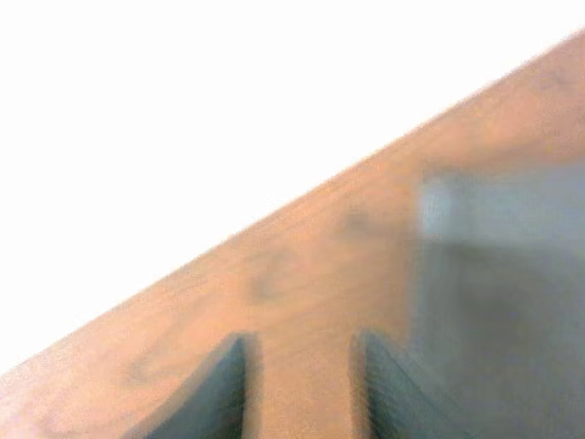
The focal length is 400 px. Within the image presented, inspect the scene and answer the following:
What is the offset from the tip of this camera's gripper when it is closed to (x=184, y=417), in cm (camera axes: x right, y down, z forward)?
(-1.9, -0.4, -3.5)

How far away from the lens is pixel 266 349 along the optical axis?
287 mm

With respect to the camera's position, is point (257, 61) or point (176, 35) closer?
point (176, 35)

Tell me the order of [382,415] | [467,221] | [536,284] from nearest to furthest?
[382,415] → [536,284] → [467,221]

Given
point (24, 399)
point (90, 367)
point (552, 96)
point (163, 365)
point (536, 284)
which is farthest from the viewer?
point (24, 399)

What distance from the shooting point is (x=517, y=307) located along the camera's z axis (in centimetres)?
21.2

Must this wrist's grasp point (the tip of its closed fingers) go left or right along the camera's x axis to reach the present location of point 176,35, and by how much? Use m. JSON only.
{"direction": "left", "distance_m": 0.082}

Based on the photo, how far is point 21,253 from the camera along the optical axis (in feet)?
1.199

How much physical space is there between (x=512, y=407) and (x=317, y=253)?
0.549ft

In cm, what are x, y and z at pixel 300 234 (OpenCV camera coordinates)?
(0.7, 1.3, 33.8)

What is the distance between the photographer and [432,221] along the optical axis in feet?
0.902

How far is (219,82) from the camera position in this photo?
29.8cm

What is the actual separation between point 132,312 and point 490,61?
405mm

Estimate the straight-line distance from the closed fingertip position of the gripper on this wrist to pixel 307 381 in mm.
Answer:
174

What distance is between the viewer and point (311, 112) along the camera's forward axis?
32.5cm

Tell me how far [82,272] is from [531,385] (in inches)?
15.05

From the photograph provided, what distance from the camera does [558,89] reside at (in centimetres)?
28.3

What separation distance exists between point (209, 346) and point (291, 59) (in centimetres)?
23.3

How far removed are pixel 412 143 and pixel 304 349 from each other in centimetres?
19.0

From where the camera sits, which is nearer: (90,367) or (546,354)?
(546,354)

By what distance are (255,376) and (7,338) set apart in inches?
12.77

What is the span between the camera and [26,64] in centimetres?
26.9

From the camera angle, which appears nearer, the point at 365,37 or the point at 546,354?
the point at 546,354

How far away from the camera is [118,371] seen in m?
0.359

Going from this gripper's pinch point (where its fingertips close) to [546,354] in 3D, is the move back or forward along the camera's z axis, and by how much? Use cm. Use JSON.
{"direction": "forward", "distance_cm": 9.8}

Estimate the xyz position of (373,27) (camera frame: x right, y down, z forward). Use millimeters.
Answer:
(61, -143, 291)

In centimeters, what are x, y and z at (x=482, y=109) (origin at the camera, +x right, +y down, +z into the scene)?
(15.3, -8.9, 31.2)
